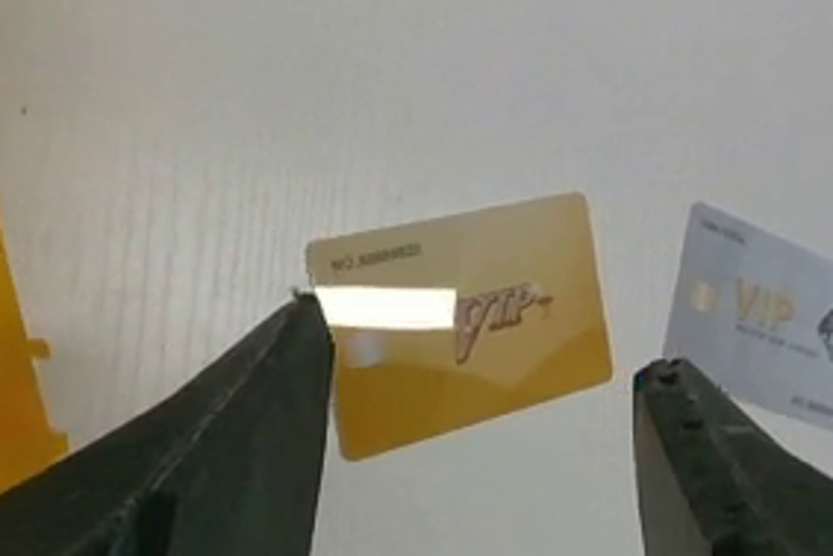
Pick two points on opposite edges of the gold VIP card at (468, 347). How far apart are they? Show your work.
Real span ≈ 5.4 cm
Edge pixels: (444, 220), (482, 422)
Span in the image = √((482 − 444)² + (422 − 220)²) = 206 px
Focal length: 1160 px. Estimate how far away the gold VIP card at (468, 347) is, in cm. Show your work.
Depth = focal length × real span ÷ span in the image = 1160 × 5.4 ÷ 206 = 30.4 cm
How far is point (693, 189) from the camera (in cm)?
34.8
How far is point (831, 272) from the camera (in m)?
0.382
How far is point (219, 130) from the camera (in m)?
0.262
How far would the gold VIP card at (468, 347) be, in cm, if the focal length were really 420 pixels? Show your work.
Depth = focal length × real span ÷ span in the image = 420 × 5.4 ÷ 206 = 11.0 cm
